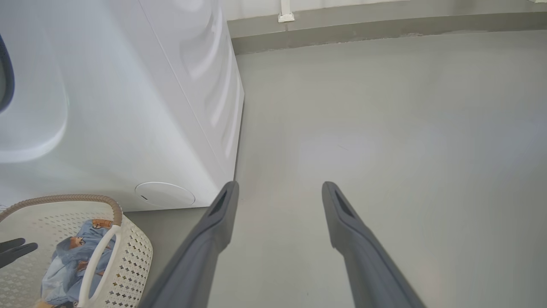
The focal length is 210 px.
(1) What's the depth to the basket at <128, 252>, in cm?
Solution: 32.7 centimeters
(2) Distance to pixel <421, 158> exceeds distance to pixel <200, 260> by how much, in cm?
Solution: 39.3 centimeters
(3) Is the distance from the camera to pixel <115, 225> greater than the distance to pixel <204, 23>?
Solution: no
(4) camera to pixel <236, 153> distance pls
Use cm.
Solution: 53.9 centimeters
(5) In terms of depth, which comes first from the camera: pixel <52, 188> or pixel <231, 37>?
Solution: pixel <52, 188>
